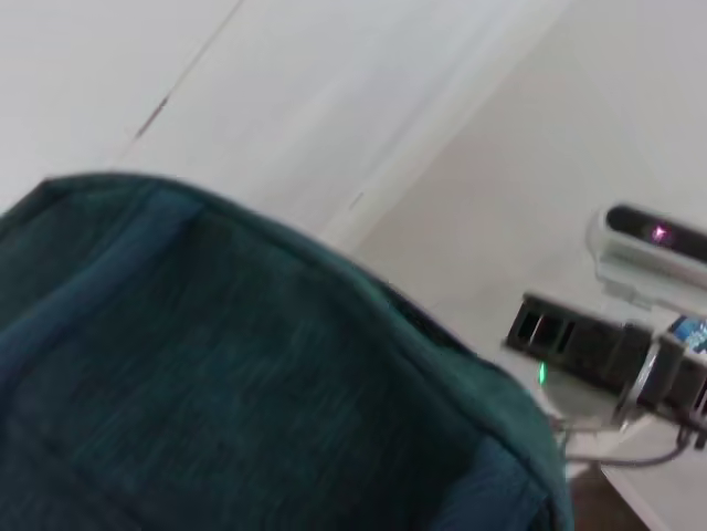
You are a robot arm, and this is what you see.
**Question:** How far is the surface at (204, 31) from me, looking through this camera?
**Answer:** 56.7 cm

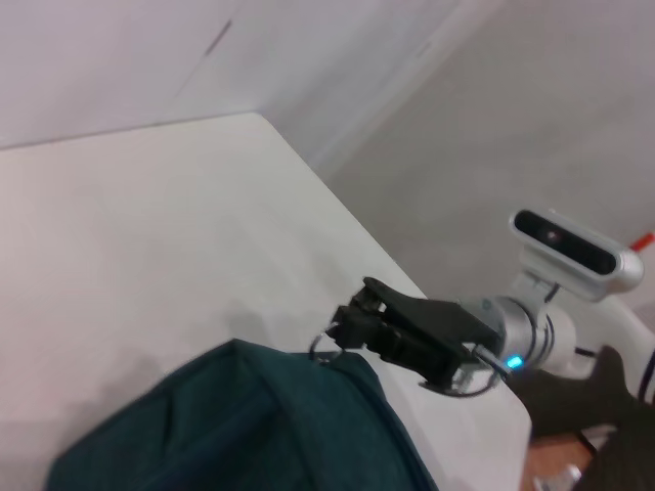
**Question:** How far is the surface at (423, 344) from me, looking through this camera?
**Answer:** 44.2 cm

